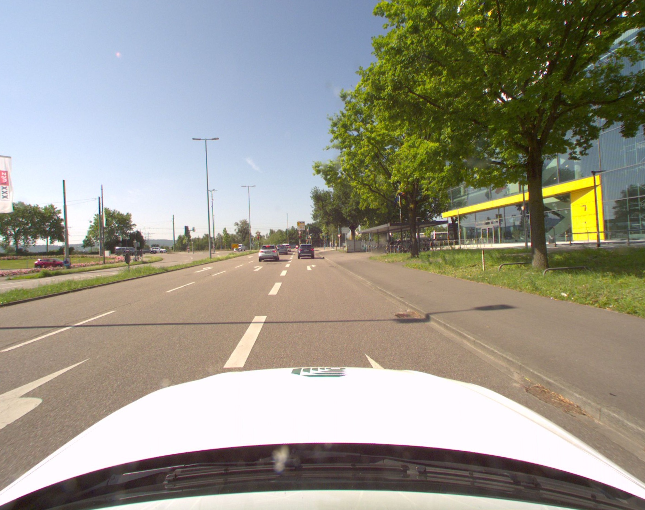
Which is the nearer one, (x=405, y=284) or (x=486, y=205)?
(x=405, y=284)

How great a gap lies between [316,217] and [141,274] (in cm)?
3344

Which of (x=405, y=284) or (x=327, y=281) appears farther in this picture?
(x=327, y=281)

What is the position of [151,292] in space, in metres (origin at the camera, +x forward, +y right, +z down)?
(11.01, -5.74, 1.25)

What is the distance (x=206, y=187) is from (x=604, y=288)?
31.8m

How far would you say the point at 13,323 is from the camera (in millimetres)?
6868

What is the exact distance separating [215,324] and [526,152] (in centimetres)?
1210

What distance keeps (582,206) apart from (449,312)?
29.8 meters

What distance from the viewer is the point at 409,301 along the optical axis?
26.5 feet

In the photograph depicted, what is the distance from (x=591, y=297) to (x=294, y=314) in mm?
6048

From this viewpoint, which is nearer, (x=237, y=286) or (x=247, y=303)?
(x=247, y=303)

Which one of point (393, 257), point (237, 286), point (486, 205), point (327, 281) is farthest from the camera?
point (486, 205)

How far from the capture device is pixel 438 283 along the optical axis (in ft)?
35.2

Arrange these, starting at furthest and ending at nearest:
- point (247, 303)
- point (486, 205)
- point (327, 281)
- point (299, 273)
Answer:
point (486, 205), point (299, 273), point (327, 281), point (247, 303)

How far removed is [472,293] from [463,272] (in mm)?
4877

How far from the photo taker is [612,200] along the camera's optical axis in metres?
25.3

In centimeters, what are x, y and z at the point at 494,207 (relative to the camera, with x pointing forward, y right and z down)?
(4074, 2088, -576)

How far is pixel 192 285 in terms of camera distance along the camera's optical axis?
12.9m

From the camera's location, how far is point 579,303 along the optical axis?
6.71 m

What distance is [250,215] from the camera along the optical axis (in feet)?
198

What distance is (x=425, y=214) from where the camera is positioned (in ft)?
219

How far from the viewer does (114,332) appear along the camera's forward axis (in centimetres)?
596

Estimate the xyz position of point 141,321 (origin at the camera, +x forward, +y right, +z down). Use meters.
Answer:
(6.82, -3.76, 1.35)
